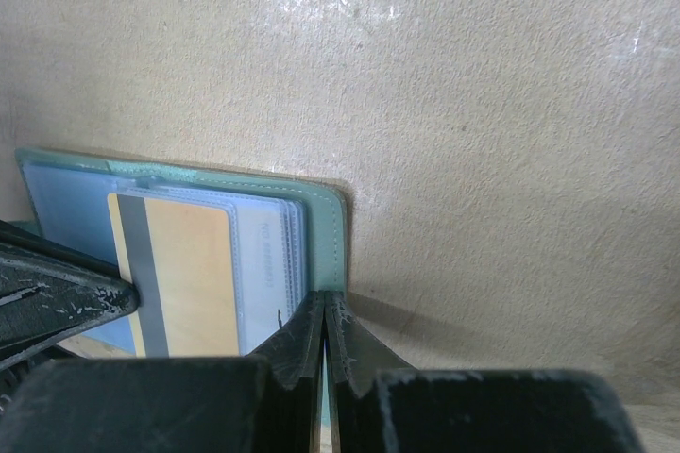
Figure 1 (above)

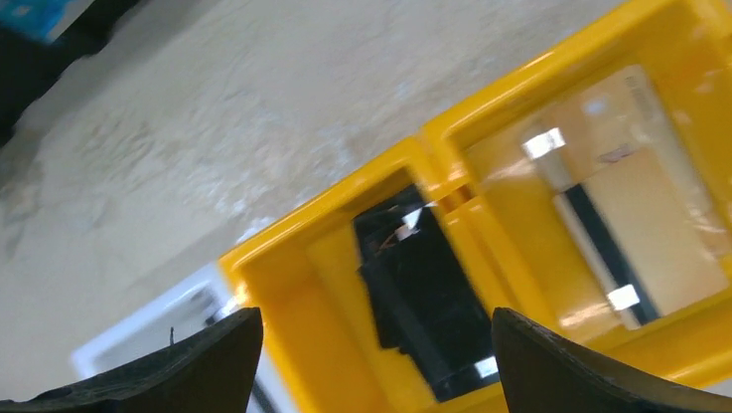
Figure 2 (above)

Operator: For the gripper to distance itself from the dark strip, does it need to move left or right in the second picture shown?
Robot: left
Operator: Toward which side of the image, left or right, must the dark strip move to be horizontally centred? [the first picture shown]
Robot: right
